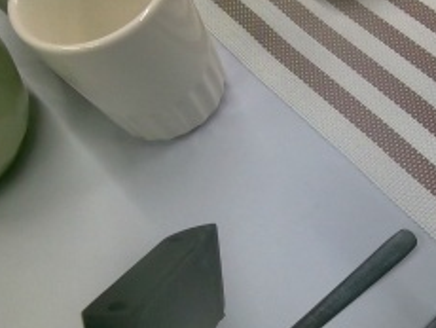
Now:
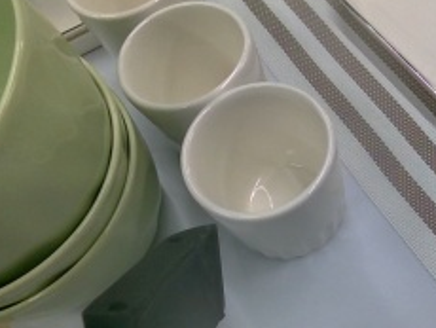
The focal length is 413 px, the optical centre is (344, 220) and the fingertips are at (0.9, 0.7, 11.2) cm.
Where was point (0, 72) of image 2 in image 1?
out of view
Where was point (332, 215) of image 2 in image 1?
[202, 75]
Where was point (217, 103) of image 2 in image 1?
out of view
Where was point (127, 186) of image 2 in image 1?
out of view
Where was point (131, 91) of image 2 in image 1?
out of view
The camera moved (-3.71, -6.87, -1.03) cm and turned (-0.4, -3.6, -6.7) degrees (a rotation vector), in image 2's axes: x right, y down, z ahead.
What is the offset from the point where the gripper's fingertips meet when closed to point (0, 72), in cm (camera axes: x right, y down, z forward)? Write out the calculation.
Match in image 1: out of view, so can't triangulate
Depth by eye ≈ 18.1 cm
Right of the camera = (x − centre x) × depth / focal length = (0 − 344) × 18.1 / 413 = -15.1 cm
Down from the camera = (y − centre y) × depth / focal length = (72 − 220) × 18.1 / 413 = -6.5 cm
Offset = (right, down, depth) − fingertips = (-15.1, -6.5, 18.1) − (0.9, 0.7, 11.2) = (-16.0, -7.2, 6.9) cm
Between the fingers? no
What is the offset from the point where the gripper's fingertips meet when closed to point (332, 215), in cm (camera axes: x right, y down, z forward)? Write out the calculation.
Match in image 1: (202, 75)
Lens distortion: small
With the camera's turn undone = (202, 75) rotated by (0.4, 3.6, 6.7) degrees = (248, 61)
Disparity in y = 61 − 215 = -154 px
Pixels from centre = 61 − 220 = -159 px
Depth = (focal length × move down − pixels from centre × move ahead) / disparity = (413 × (-6.87) − (-159) × (-1.03)) / (-154) = (-2837.31 − 163.77) / (-154) = -3001.08 / (-154) = 19.5 cm
Right of the camera = (x − centre x) × depth / focal length = (332 − 344) × 19.5 / 413 = -0.6 cm
Down from the camera = (y − centre y) × depth / focal length = (215 − 220) × 19.5 / 413 = -0.2 cm
Offset = (right, down, depth) − fingertips = (-0.6, -0.2, 19.5) − (0.9, 0.7, 11.2) = (-1.5, -0.9, 8.3) cm
Between the fingers? no
